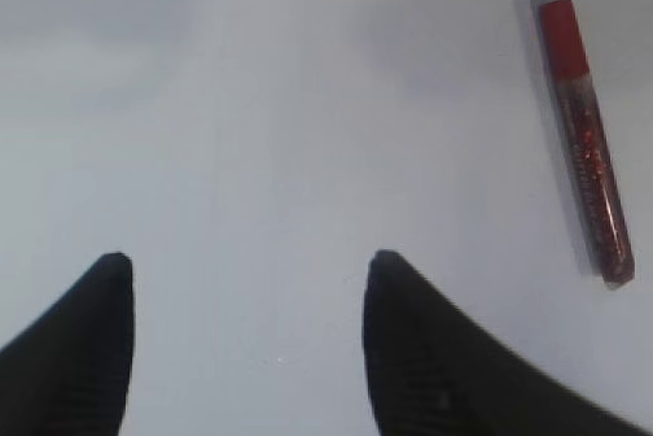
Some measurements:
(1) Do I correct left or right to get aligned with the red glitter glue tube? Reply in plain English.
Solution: Hmm, right.
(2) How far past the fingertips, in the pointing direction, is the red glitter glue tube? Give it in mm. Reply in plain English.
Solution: Still 153 millimeters.
